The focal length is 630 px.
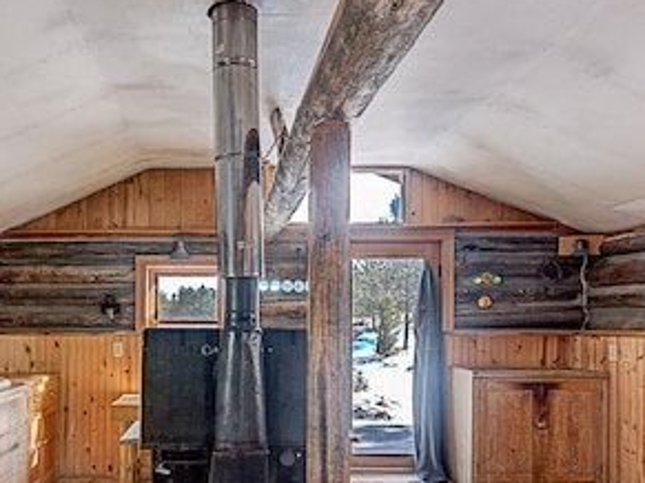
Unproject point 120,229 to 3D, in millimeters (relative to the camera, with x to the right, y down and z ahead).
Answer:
(-1845, -109, 5569)

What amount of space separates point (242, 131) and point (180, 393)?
4.24ft

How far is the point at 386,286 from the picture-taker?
1138cm

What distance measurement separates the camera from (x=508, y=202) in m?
6.10

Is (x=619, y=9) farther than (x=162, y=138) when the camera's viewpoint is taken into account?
No

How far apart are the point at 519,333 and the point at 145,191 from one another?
11.9 feet

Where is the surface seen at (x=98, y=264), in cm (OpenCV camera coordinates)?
(-207, 21, 558)

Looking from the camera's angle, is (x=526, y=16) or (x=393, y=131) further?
(x=393, y=131)

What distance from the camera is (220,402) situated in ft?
9.12

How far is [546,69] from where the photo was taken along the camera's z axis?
3.64 metres

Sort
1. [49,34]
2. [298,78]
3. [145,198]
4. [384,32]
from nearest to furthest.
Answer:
[384,32]
[49,34]
[298,78]
[145,198]

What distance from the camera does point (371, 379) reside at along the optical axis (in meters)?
9.89

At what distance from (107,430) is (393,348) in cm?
626

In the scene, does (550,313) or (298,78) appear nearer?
(298,78)

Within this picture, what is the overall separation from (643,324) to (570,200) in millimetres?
1154

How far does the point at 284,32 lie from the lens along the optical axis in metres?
3.20

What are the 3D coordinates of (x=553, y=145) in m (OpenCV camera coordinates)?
(1.44, -0.59, 4.56)

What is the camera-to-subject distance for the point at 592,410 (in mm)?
5634

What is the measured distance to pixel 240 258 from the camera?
3.03 m

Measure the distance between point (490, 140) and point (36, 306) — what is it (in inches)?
158

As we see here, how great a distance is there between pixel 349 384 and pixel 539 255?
13.9 ft

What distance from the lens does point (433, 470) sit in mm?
5704

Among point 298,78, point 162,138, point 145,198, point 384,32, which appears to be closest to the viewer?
point 384,32
